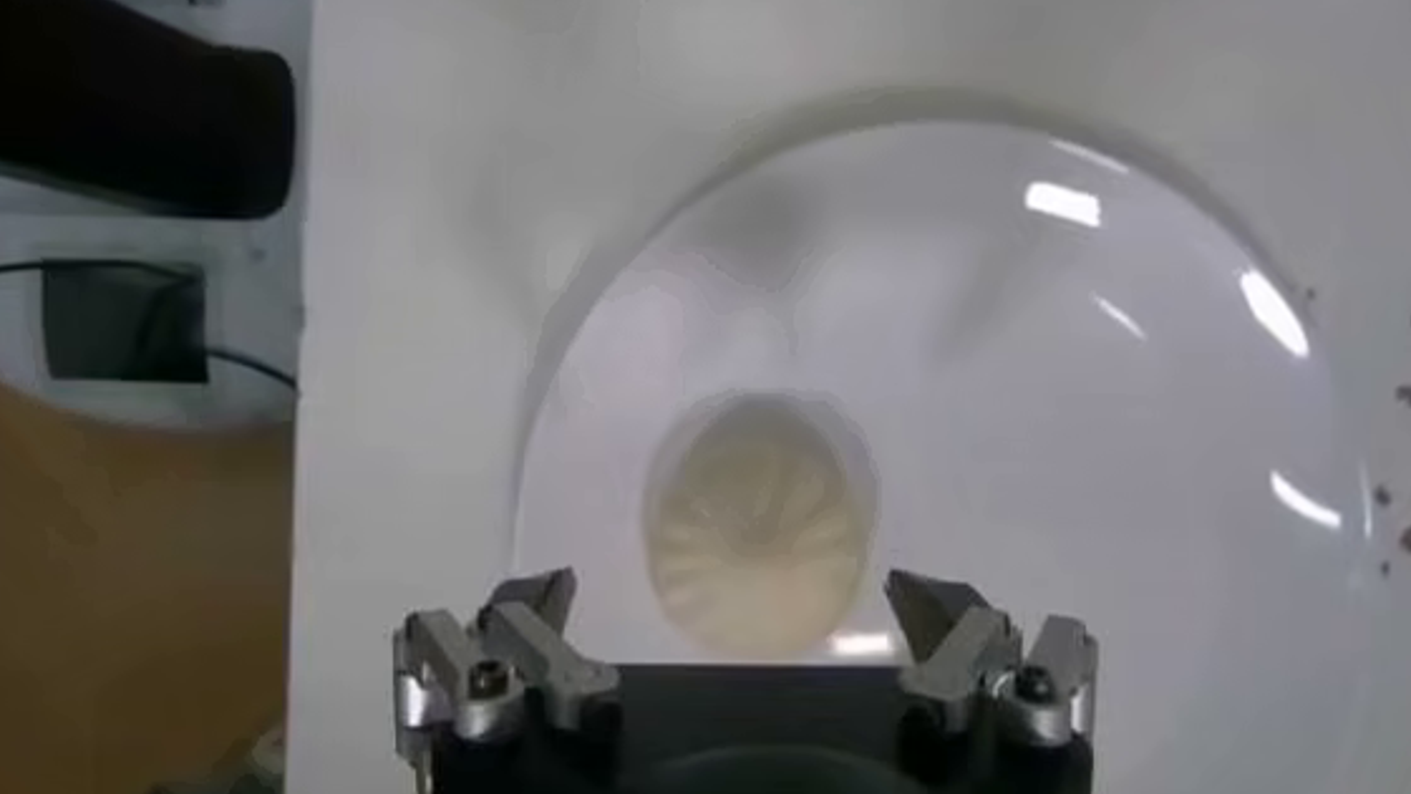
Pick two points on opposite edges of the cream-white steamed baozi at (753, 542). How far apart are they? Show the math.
Actual span ≈ 9.1 cm
Opposite edges: (673, 623), (842, 453)
Span in the image = √((842 - 673)² + (623 - 453)²) = 240 px
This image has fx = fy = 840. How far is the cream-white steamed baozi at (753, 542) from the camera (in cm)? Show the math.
Distance = focal length · actual span / span in the image = 840 · 9.1 / 240 = 31.9 cm
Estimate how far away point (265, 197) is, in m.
0.84
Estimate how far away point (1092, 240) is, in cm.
31.7
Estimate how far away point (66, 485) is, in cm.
108.9
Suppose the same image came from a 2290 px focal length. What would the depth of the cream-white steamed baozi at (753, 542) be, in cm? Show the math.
Distance = focal length · actual span / span in the image = 2290 · 9.1 / 240 = 86.8 cm
